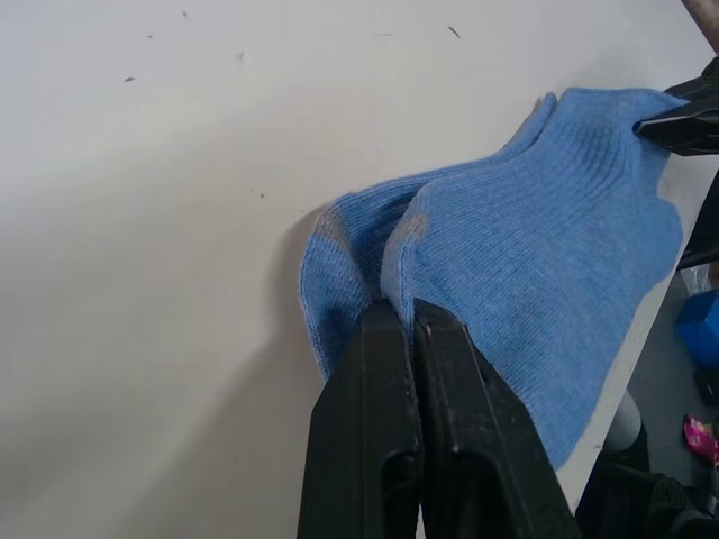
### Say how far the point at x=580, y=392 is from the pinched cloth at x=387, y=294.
8.6cm

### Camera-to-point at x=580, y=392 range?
14.2cm

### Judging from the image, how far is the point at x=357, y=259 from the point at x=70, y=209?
6.4cm

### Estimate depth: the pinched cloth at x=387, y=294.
9.7cm

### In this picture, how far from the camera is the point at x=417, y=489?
5.8cm

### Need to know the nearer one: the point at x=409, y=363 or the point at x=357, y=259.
the point at x=409, y=363

